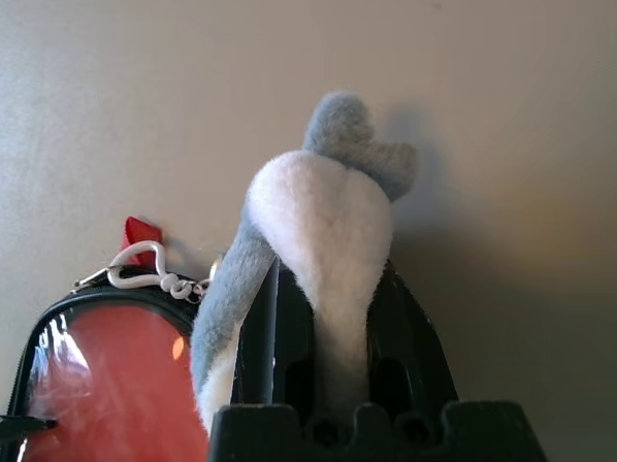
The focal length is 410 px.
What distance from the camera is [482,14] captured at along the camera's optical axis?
0.140m

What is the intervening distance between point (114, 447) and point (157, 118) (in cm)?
16.5

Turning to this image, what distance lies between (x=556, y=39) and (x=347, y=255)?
9.8 cm

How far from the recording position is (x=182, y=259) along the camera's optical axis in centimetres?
19.2

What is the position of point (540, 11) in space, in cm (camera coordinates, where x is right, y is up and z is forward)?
(7.4, 7.0, 13.1)

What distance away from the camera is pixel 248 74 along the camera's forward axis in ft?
0.629

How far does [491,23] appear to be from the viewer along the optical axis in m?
0.138

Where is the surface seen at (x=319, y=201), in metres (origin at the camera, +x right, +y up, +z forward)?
(0.003, 0.007, 0.100)

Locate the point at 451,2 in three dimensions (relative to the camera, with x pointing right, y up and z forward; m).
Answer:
(0.051, 0.082, 0.146)

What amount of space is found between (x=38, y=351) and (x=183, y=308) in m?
0.100

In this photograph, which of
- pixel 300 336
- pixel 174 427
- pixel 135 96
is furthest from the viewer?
pixel 135 96

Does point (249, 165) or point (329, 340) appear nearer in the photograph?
point (329, 340)

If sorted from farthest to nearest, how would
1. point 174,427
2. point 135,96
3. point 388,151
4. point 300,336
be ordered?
1. point 135,96
2. point 174,427
3. point 388,151
4. point 300,336

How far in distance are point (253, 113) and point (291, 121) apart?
0.023m

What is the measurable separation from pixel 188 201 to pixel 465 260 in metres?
0.129

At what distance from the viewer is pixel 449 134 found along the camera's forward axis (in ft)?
0.453

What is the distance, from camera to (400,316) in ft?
0.300

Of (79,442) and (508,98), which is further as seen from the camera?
(79,442)

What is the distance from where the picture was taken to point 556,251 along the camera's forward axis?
0.390 ft

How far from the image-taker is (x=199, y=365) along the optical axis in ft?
0.347

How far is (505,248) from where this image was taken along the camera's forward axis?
0.413 ft

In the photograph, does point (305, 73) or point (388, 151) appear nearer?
point (388, 151)
